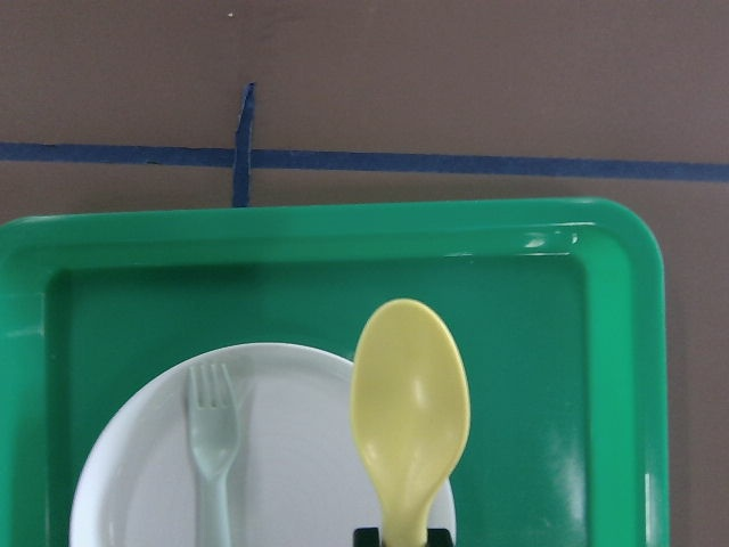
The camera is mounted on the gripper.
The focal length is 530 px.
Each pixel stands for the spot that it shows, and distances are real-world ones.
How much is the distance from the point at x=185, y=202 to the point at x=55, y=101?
0.088 m

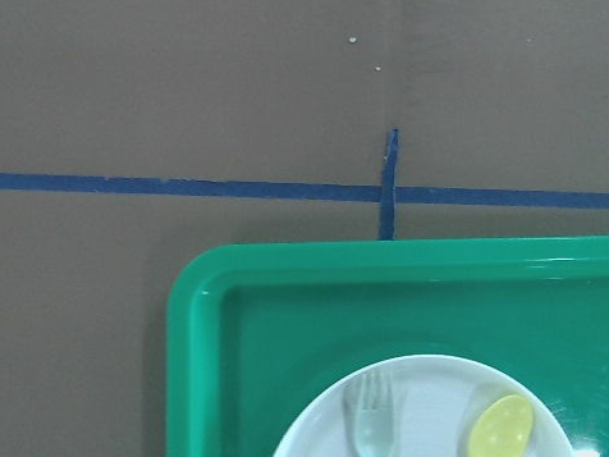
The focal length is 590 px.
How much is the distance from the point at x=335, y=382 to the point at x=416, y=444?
0.060 m

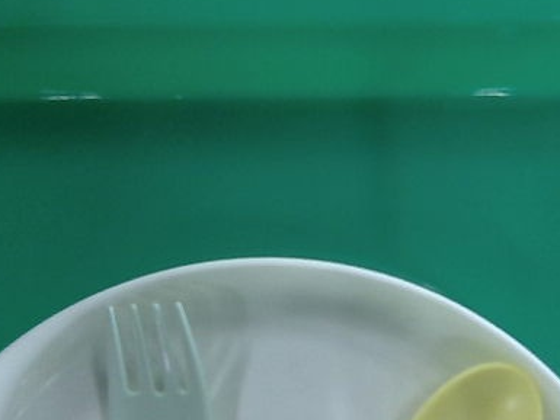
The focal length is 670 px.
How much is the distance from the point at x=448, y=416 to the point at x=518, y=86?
0.086 m

